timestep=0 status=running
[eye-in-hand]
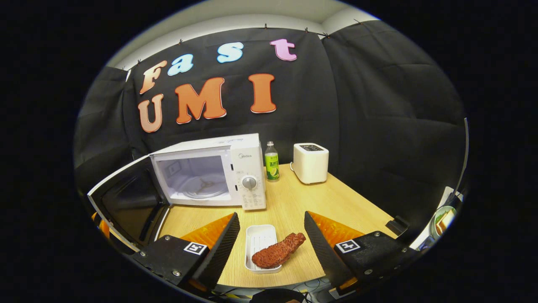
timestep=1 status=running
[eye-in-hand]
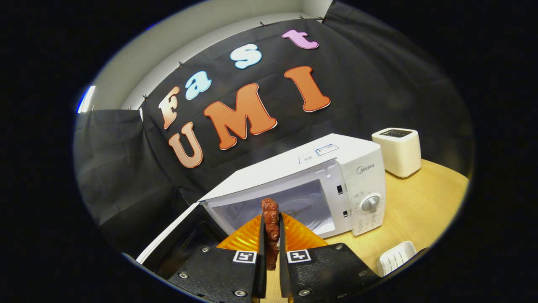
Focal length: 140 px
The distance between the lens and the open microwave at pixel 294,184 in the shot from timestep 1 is 23.3 centimetres.
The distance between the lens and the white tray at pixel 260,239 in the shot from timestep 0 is 25.9 centimetres.
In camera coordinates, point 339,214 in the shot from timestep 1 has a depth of 22.8 centimetres.
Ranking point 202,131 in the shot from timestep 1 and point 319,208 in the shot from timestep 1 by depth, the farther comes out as point 202,131 in the shot from timestep 1.
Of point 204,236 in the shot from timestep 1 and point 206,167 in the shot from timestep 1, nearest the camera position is point 204,236 in the shot from timestep 1.
